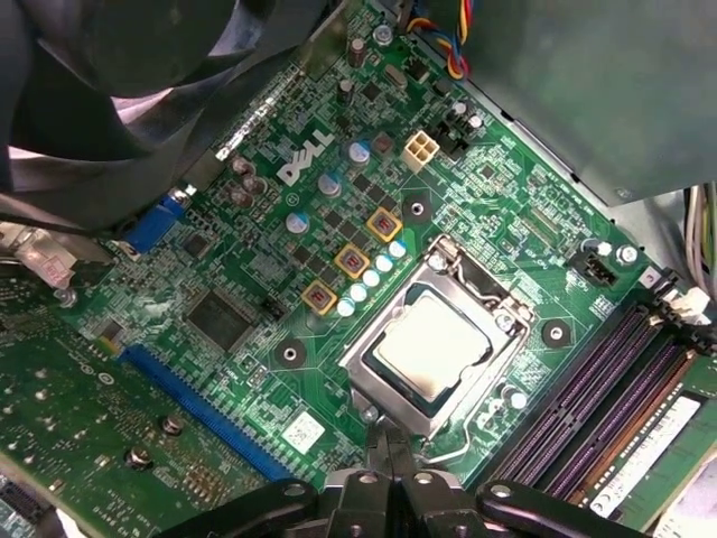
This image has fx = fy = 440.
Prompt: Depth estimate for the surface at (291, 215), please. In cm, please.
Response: Estimated at 16.6 cm.

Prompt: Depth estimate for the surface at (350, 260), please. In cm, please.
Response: Estimated at 16.8 cm.

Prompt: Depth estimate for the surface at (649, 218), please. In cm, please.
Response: Estimated at 19.2 cm.

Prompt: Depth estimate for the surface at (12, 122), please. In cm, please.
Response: Estimated at 8.1 cm.

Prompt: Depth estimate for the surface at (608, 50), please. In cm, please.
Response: Estimated at 12.7 cm.

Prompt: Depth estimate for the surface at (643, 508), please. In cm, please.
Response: Estimated at 14.6 cm.

